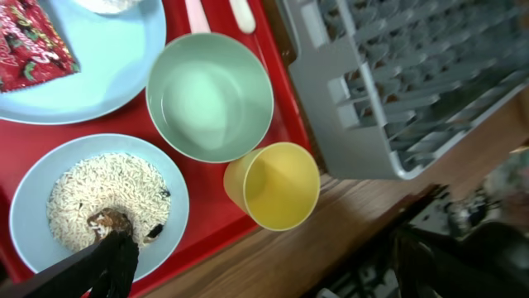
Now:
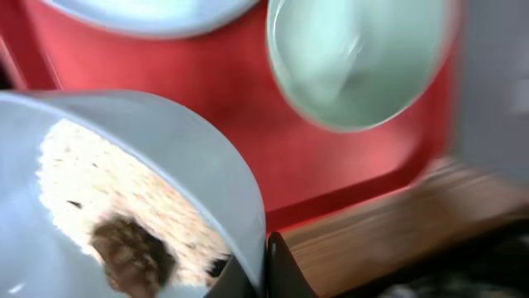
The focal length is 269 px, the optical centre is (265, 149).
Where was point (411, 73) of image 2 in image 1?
[261, 114]
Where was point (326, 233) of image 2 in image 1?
[248, 255]
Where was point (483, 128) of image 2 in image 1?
[337, 143]
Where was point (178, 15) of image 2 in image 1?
[88, 105]
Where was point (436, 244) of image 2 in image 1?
[349, 246]
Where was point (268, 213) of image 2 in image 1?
[190, 246]
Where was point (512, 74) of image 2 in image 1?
[333, 105]
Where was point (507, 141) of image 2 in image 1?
[351, 148]
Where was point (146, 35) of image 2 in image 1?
[64, 122]
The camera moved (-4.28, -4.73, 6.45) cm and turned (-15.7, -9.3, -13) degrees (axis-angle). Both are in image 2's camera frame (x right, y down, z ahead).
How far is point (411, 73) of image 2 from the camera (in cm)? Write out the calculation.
In image 1: (261, 114)
Lens distortion: small
Corrected for the turn = (261, 114) rotated by (15.7, 9.3, 13) degrees = (324, 39)
Shift in x = 324 - 411 = -87 px
Pixels from centre = 324 - 265 = 59 px
Depth = (focal length * move right - pixels from centre * move ahead) / shift = (269 * (-4.28) - 59 * 6.45) / (-87) = (-1151.32 - 380.55) / (-87) = -1531.87 / (-87) = 17.6 cm
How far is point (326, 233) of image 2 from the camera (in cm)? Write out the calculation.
In image 1: (248, 255)
Lens distortion: small
Corrected for the turn = (248, 255) rotated by (15.7, 9.3, 13) degrees = (277, 175)
Shift in y = 175 - 233 = -58 px
Pixels from centre = 175 - 149 = 26 px
Depth = (focal length * move down - pixels from centre * move ahead) / shift = (269 * (-4.73) - 26 * 6.45) / (-58) = (-1272.37 - 167.7) / (-58) = -1440.07 / (-58) = 24.8 cm
